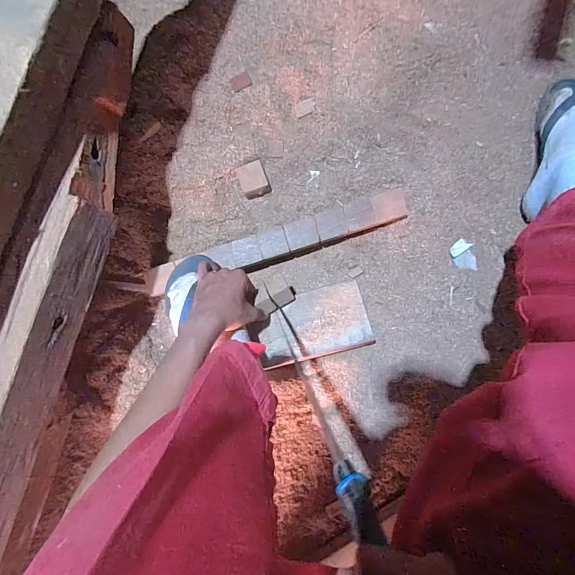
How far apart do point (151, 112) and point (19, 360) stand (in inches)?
19.55

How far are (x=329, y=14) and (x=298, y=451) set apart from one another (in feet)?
2.85

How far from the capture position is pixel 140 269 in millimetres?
682

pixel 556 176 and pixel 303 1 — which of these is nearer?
pixel 556 176

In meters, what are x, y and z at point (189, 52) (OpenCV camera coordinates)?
(-0.199, -0.475, 0.684)

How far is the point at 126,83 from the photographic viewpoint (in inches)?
20.49

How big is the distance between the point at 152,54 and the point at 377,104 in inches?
17.99

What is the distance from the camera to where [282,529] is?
23.73 inches

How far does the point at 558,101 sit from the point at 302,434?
0.75m

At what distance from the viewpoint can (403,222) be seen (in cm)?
63.7

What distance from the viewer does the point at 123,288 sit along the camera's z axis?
67.6cm

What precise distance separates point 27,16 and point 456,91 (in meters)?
0.68

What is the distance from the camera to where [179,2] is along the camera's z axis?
2.315ft

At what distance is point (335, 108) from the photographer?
0.67m

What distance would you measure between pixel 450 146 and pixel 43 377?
77.3 cm

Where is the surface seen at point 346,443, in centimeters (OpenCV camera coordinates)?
(10.7, 28.3, 61.4)

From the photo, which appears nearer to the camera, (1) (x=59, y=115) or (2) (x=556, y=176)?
(1) (x=59, y=115)

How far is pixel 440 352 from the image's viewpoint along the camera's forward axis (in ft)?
2.00

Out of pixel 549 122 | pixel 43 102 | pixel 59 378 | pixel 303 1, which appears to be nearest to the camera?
pixel 43 102

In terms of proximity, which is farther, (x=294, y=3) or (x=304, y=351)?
(x=294, y=3)

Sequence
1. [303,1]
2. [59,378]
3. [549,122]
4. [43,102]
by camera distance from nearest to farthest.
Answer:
[43,102] < [59,378] < [549,122] < [303,1]

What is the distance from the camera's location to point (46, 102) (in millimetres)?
407

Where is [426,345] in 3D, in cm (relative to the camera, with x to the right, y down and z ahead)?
(25.3, 10.6, 61.5)
